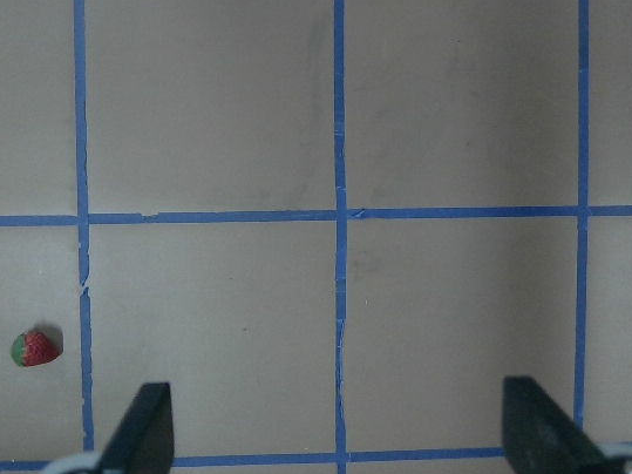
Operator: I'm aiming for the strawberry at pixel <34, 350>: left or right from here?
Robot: Easy: left.
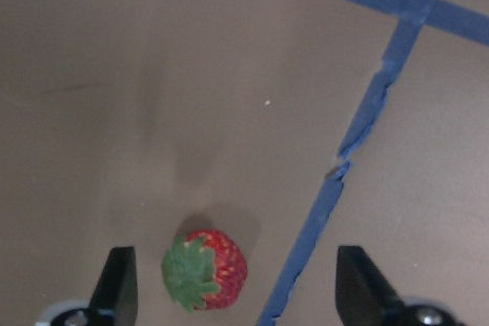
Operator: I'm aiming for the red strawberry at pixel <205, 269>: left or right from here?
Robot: Easy: left.
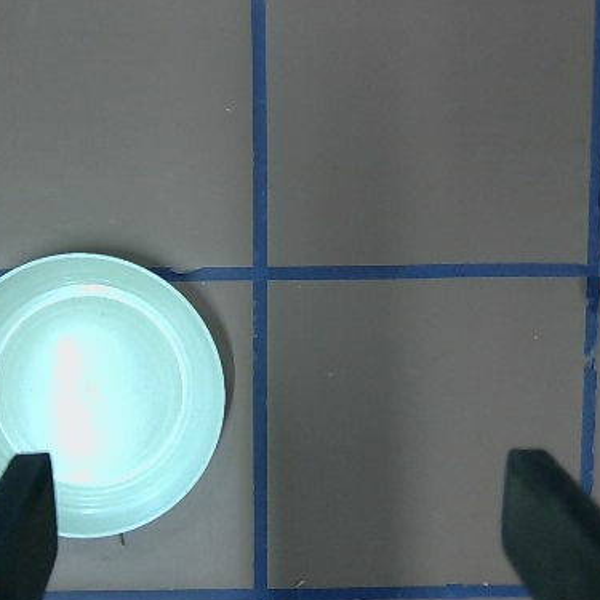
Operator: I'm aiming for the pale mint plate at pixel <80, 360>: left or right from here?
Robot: Easy: left.
